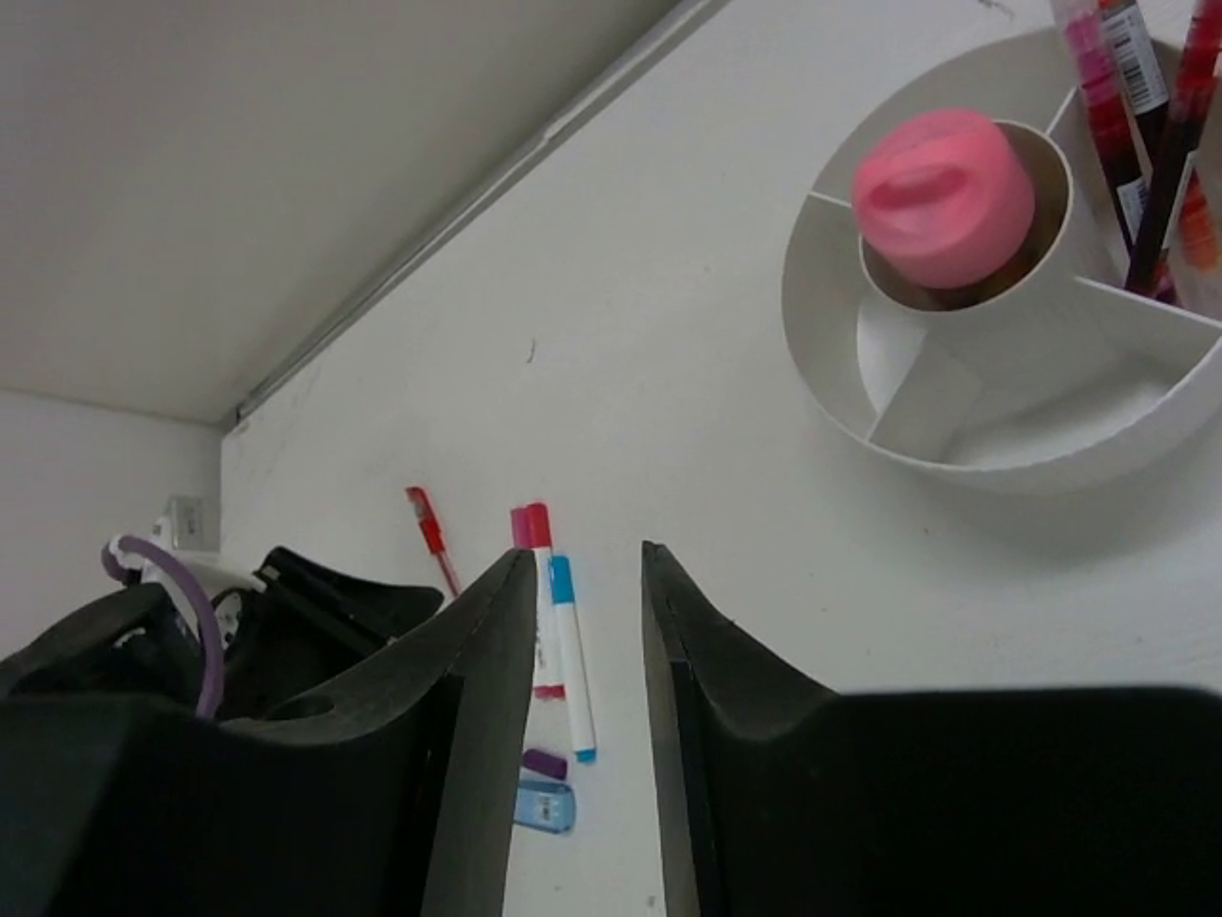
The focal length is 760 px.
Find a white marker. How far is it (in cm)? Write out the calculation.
Location: (562, 577)
Endpoints: (557, 554), (586, 762)
Apparent span = sqrt((586 - 557)^2 + (762 - 554)^2) = 210 px
Actual span ≈ 12.3 cm
Distance = focal length * actual span / apparent span = 760 * 12.3 / 210 = 44.5 cm
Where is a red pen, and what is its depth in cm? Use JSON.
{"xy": [426, 516], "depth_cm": 57.1}
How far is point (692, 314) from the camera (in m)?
0.442
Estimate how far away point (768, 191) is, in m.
0.419
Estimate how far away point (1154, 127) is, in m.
0.226
